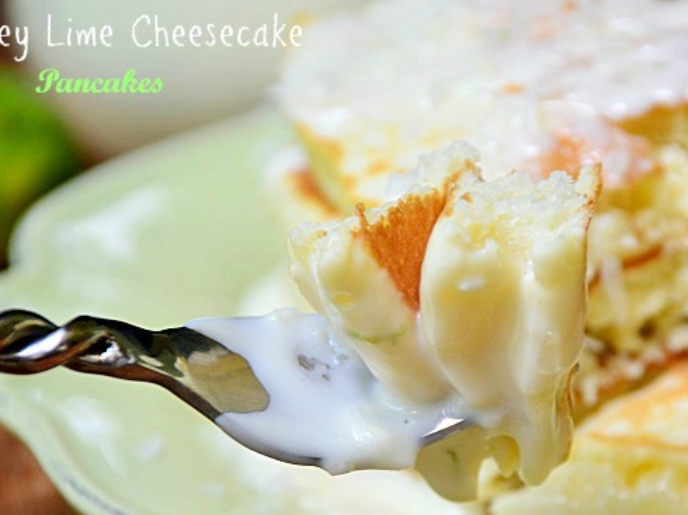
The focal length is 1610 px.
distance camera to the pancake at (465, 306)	19 cm.
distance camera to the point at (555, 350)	19 cm.
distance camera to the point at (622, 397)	25 cm.
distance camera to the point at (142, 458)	24 cm.
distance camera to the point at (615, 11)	27 cm.
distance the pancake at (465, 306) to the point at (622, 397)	6 cm.
